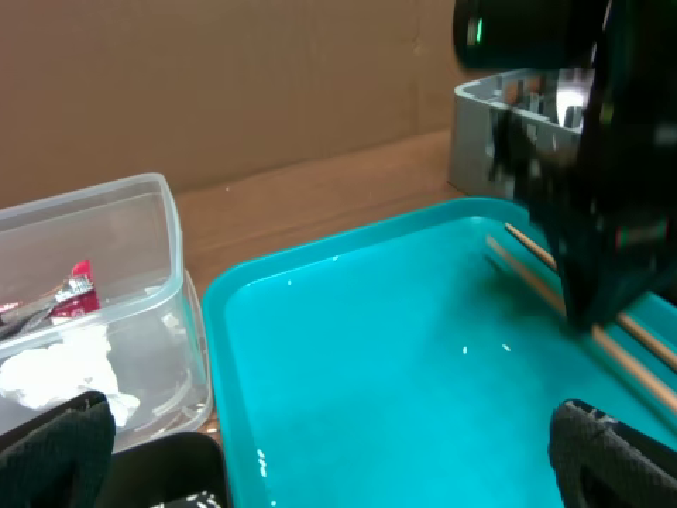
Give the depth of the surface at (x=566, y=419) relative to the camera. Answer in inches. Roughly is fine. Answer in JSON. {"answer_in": 4}
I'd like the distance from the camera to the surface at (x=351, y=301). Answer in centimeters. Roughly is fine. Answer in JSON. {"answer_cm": 37}
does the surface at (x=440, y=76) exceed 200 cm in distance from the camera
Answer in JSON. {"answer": false}
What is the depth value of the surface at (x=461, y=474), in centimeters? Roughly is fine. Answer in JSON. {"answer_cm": 24}
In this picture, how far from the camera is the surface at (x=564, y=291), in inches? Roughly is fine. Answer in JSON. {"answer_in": 11}
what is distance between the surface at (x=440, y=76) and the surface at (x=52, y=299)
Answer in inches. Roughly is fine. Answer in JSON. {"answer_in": 21}
